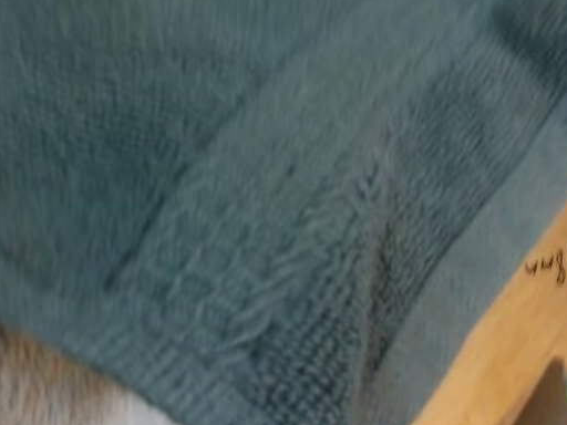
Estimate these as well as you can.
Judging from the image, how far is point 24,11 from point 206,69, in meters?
0.033 m
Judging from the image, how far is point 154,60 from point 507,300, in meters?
0.234 m
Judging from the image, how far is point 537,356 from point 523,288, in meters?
0.038 m
